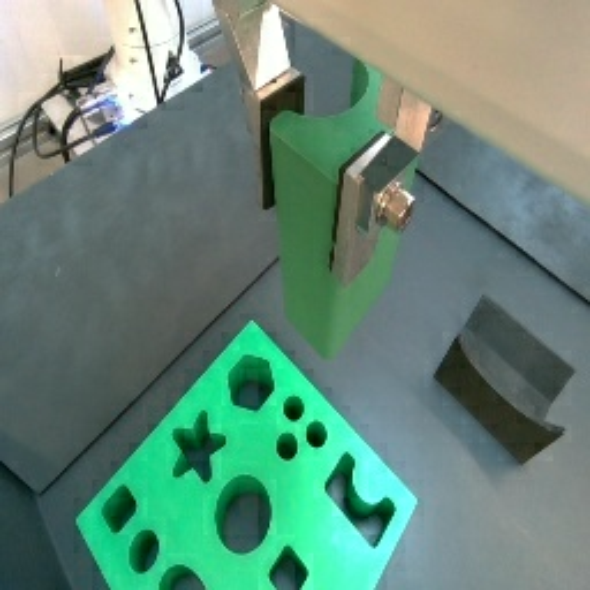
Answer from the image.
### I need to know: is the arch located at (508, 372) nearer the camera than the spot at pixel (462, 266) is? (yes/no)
Yes.

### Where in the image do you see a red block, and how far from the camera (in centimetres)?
No red block in view, so I can't say.

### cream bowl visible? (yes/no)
No.

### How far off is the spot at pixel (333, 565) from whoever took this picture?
31.9 centimeters.

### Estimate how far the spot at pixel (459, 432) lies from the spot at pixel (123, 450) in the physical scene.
39.2 centimeters.

